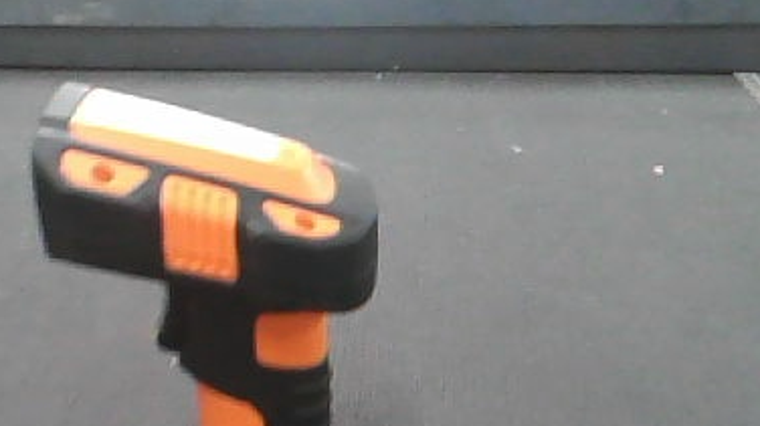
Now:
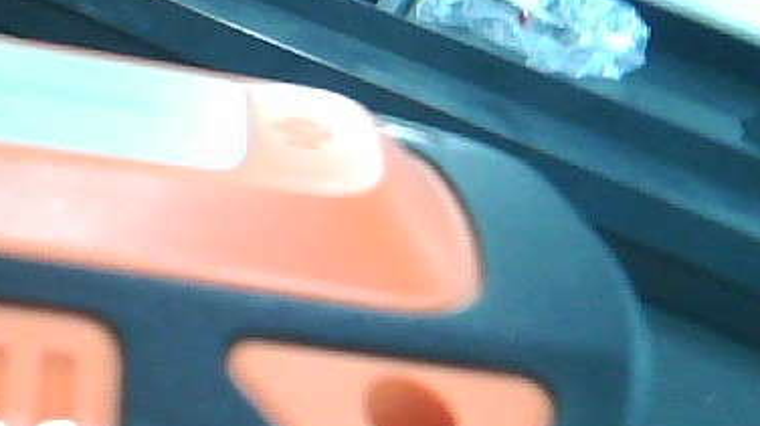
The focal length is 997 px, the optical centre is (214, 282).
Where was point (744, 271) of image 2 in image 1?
[662, 12]
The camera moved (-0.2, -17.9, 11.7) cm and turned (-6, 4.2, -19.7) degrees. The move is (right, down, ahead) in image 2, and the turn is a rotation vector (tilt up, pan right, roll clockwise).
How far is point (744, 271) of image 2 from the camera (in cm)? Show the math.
In image 1: (662, 12)
Lens distortion: small
Without the rotation = (662, 12) rotated by (6, -4.2, 19.7) degrees = (669, 65)
Disparity in y = 65 - 271 = -206 px
Pixels from centre = 65 - 282 = -217 px
Depth = (focal length · move down - pixels from centre · move ahead) / disparity = (997 · (-17.9) - (-217) · 11.7) / (-206) = (-17846.3 - (-2538.9)) / (-206) = -15307.4 / (-206) = 74.3 cm
